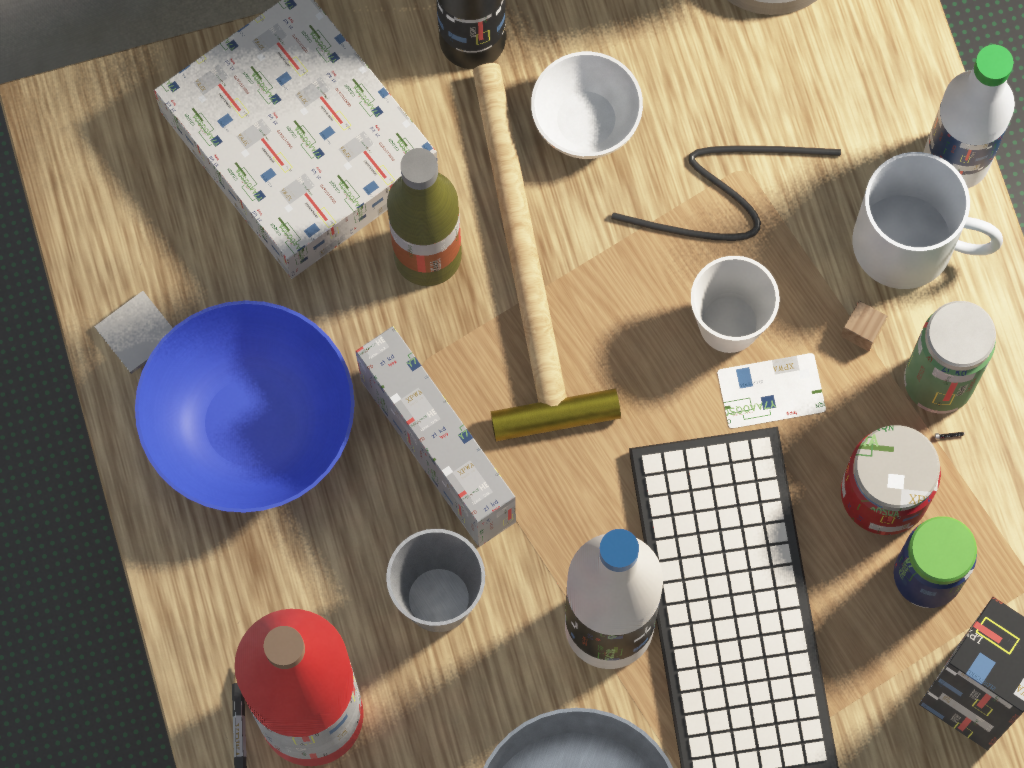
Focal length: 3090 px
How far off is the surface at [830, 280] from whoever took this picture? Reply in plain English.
Along the camera's viewing axis, the surface at [830, 280] is 2.71 m out.
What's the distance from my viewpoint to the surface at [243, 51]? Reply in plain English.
The camera's distance to the surface at [243, 51] comes out to 2.71 m.
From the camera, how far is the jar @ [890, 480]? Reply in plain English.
By my estimate, the jar @ [890, 480] is 2.56 m from the camera.
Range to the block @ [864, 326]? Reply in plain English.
The block @ [864, 326] has a depth from the camera of 2.67 m.
